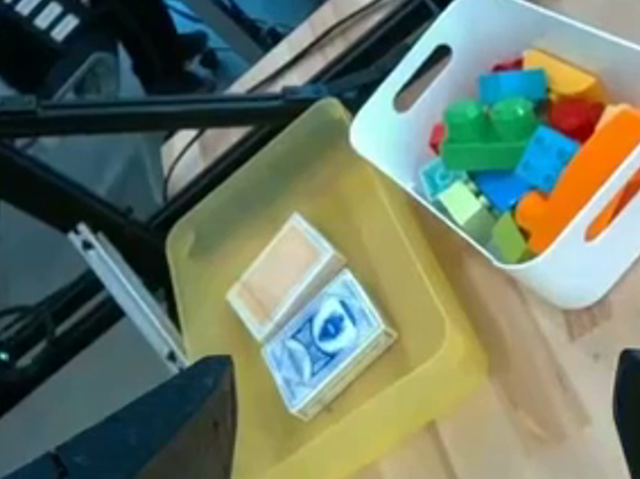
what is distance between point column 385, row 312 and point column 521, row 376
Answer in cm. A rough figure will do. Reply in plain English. The distance separating point column 385, row 312 and point column 521, row 376 is roughly 11cm.
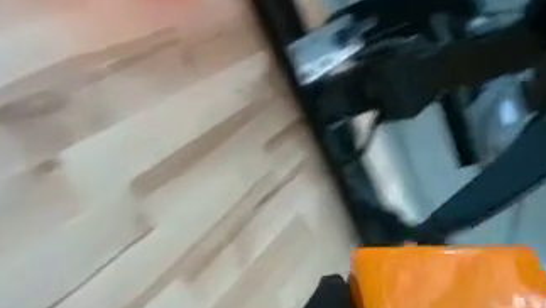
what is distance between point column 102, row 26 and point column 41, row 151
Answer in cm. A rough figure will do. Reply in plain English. The distance separating point column 102, row 26 and point column 41, row 151 is roughly 13cm.
